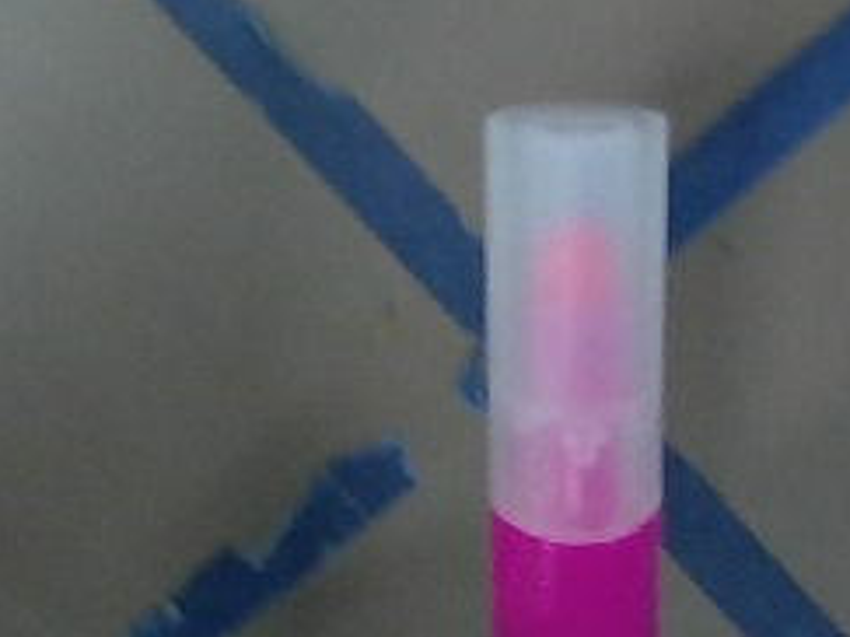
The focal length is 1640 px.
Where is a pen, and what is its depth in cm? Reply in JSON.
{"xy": [571, 176], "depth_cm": 14.4}
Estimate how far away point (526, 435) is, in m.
0.148
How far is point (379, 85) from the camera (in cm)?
20.4
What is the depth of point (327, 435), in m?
0.215
